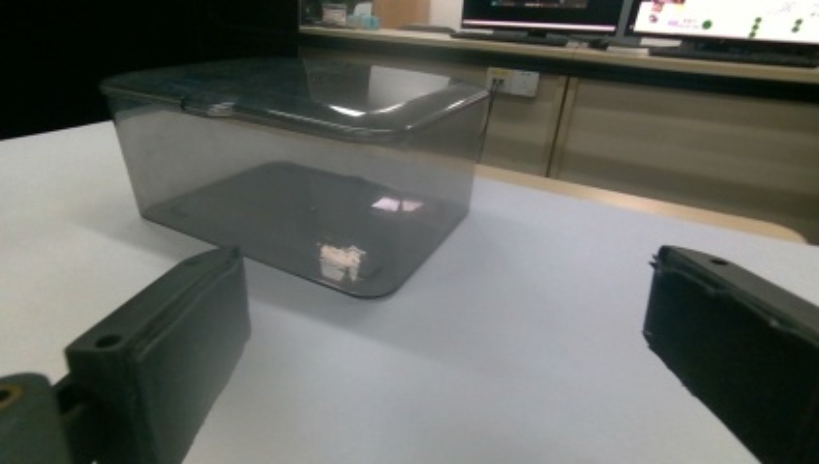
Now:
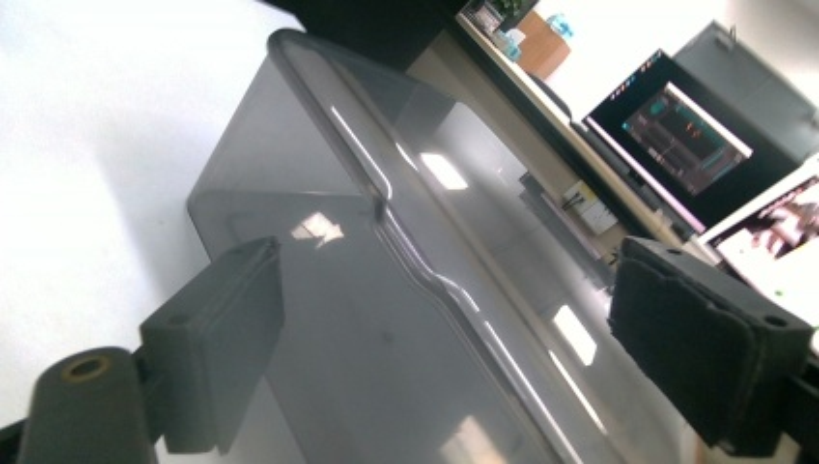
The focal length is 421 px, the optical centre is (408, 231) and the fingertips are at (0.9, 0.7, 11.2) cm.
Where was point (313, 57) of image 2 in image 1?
[132, 77]
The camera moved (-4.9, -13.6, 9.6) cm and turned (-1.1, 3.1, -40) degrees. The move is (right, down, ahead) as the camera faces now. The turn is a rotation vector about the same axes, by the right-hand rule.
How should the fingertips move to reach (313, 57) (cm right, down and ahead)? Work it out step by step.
In image 1: (132, 77)
Lens distortion: small
With the camera's turn undone = (132, 77) rotated by (1.1, -3.1, 40) degrees = (273, -92)
Shift in y = -92 − 57 = -149 px
Pixels from centre = -92 − 231 = -323 px
Depth = (focal length × move down − pixels from centre × move ahead) / shift = (421 × (-13.6) − (-323) × 9.6) / (-149) = (-5725.6 − (-3100.8)) / (-149) = -2624.8 / (-149) = 17.6 cm
Right of the camera = (x − centre x) × depth / focal length = (313 − 408) × 17.6 / 421 = -4.0 cm
Down from the camera = (y − centre y) × depth / focal length = (57 − 231) × 17.6 / 421 = -7.3 cm
From the fingertips = (right, down, depth) − fingertips = (-4.0, -7.3, 17.6) − (0.9, 0.7, 11.2) = (-4.9, -8.0, 6.4) cm
Between the fingers? no
